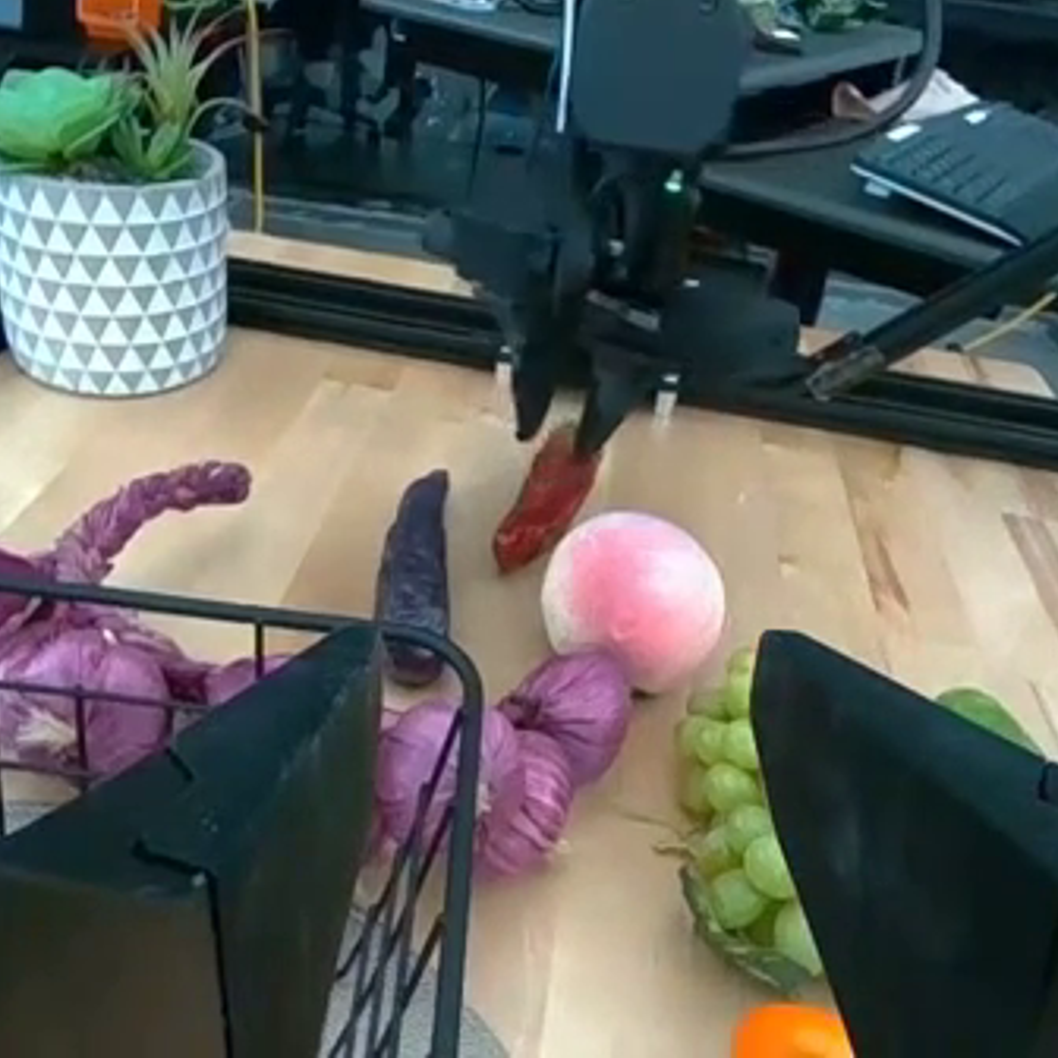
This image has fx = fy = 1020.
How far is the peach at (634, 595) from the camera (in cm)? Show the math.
True span ≈ 7.5 cm
Opposite edges: (553, 557), (718, 636)
Apparent span = √((718 - 553)² + (636 - 557)²) = 183 px
Depth = focal length · true span / apparent span = 1020 · 7.5 / 183 = 41.8 cm
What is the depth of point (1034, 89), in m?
3.280
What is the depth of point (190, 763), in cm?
7.3
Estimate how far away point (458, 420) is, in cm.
65.0
